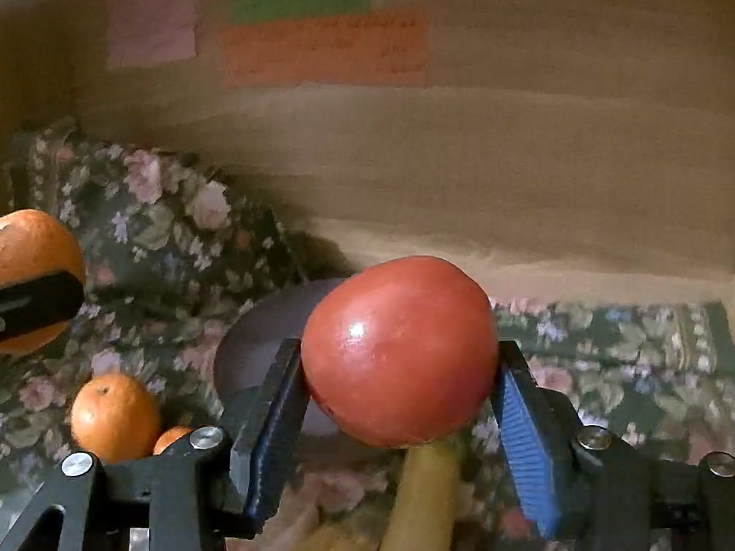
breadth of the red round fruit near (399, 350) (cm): 4.5
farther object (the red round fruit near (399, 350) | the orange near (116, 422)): orange
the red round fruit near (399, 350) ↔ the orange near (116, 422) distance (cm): 24.1
